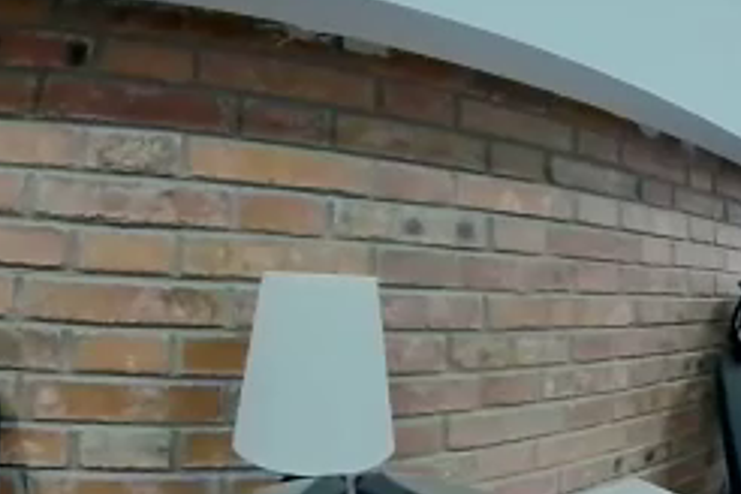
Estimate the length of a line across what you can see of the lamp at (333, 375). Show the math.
True size ≈ 13.1 cm
Edges: (245, 375), (387, 375)
Size in the image = 387 − 245 = 142 px
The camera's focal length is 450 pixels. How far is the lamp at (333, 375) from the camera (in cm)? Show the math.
Depth = focal length × true size / size in the image = 450 × 13.1 / 142 = 41.5 cm
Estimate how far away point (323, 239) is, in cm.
57.9
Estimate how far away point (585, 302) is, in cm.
73.0
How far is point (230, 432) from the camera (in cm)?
53.2
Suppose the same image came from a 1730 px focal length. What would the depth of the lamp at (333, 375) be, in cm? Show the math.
Depth = focal length × true size / size in the image = 1730 × 13.1 / 142 = 159.6 cm
